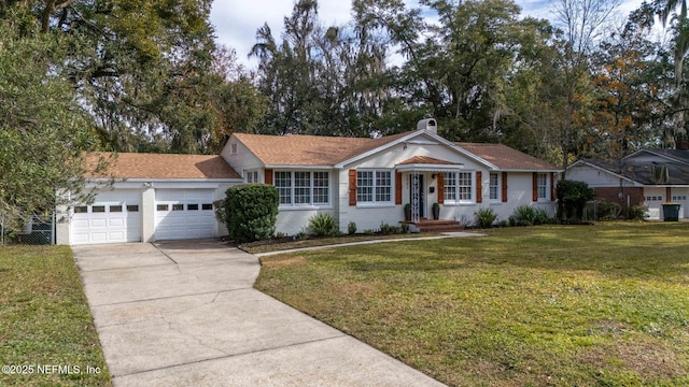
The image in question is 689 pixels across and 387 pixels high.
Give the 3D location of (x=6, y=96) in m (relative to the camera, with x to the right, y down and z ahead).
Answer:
(-5.11, -1.48, 7.03)

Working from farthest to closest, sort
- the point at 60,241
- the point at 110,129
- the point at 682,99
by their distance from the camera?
the point at 682,99, the point at 110,129, the point at 60,241

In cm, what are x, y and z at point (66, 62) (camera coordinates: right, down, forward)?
(-718, -338, 1198)

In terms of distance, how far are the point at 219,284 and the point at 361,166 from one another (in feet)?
32.7

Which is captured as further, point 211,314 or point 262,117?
point 262,117

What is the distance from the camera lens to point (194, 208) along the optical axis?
58.5 feet

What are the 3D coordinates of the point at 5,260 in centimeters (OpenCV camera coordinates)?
(-853, 169, 1169)

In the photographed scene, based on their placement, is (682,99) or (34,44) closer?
(34,44)

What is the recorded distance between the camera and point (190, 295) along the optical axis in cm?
820

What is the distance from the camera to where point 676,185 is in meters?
25.8

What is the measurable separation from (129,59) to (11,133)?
49.1ft

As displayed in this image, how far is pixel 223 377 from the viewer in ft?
14.9

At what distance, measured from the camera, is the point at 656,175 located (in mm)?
25688

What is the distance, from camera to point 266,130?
104 ft

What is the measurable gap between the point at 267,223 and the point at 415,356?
36.9ft

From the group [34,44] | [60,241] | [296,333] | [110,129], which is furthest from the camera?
[110,129]

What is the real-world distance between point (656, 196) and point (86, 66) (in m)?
29.4

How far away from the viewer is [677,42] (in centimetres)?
2130

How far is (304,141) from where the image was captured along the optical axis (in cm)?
2022

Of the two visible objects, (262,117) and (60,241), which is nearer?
(60,241)

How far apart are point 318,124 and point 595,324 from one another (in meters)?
27.6

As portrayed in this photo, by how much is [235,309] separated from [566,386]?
188 inches

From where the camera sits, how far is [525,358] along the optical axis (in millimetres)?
4816
